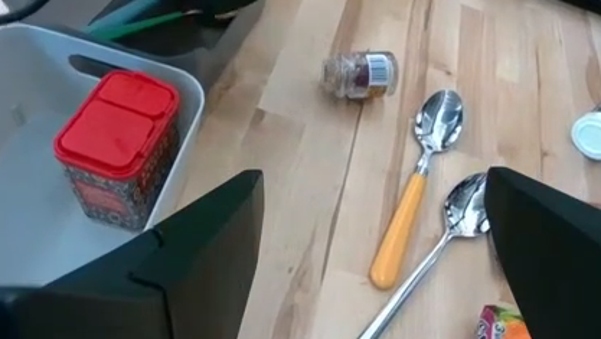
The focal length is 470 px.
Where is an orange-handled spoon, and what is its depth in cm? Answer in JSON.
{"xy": [410, 208], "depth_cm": 36.1}
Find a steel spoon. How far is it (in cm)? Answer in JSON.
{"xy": [451, 217], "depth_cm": 36.2}
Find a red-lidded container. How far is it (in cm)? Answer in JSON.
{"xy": [117, 143], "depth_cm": 25.1}
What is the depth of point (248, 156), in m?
0.364
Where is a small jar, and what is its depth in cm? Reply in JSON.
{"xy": [358, 71], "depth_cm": 40.1}
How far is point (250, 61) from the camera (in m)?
0.423
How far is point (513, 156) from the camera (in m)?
0.432
